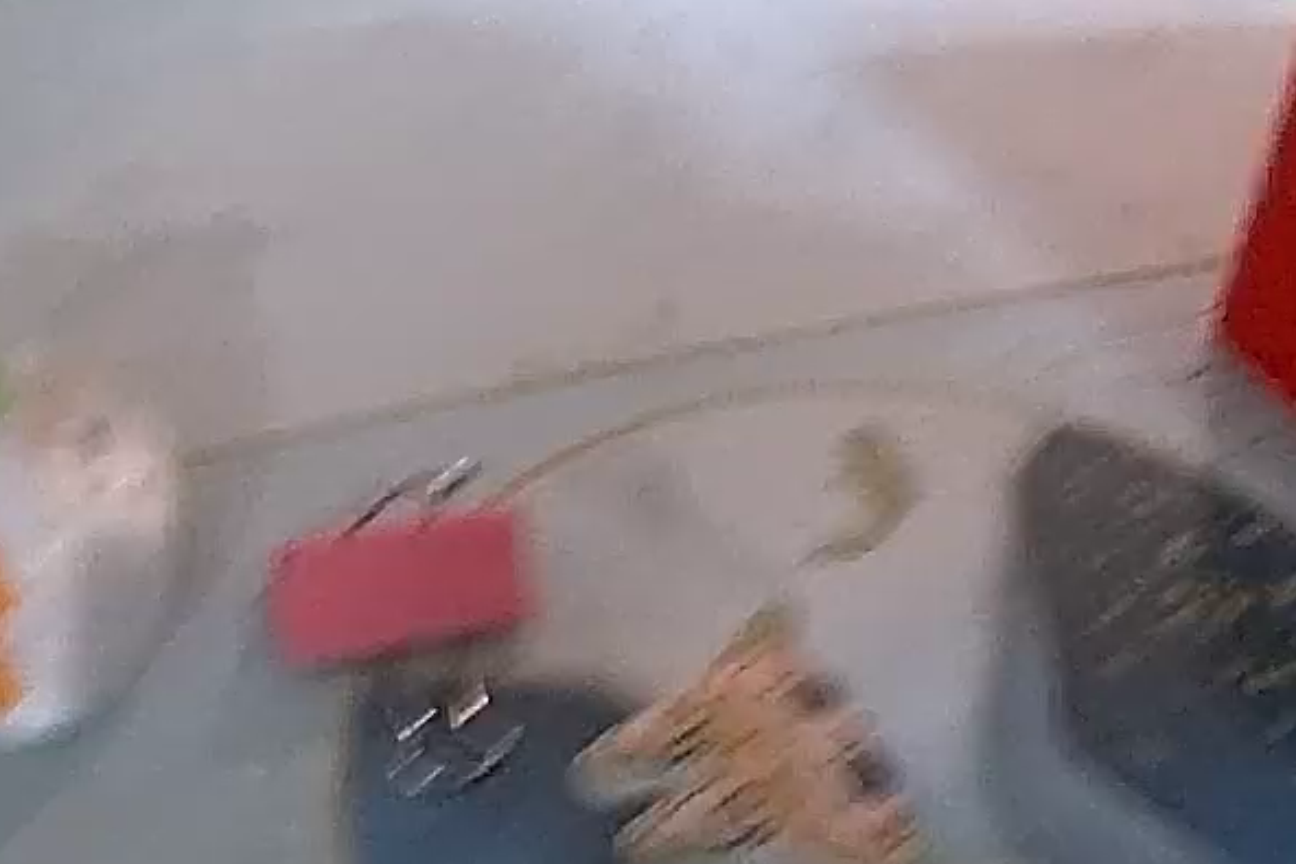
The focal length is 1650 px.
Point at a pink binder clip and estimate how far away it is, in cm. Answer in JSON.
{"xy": [401, 582], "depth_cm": 32.2}
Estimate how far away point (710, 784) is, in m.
0.284
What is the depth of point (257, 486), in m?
0.362
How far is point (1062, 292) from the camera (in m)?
0.474
